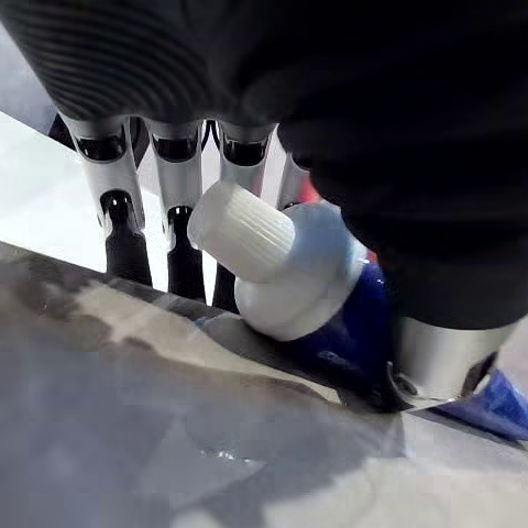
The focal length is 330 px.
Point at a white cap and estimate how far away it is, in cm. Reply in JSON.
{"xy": [233, 226], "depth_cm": 7.5}
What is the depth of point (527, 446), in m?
0.122
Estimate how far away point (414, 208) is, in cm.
6.2
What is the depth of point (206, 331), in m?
0.096
